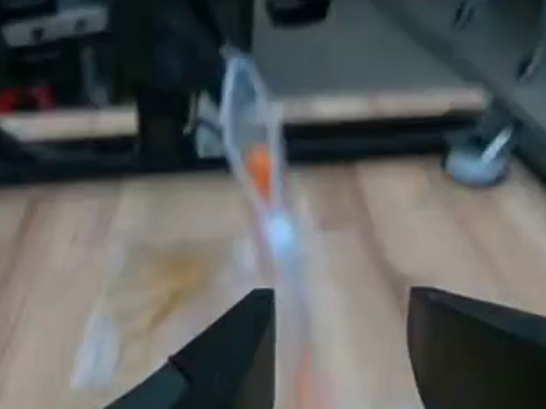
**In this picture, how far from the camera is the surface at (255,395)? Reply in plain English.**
The surface at (255,395) appears at a camera distance of 7.5 centimeters.

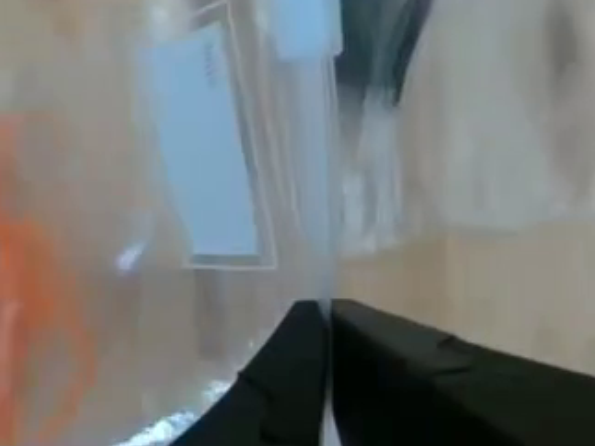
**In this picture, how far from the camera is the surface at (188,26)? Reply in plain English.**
The surface at (188,26) appears at a camera distance of 20.0 centimeters.

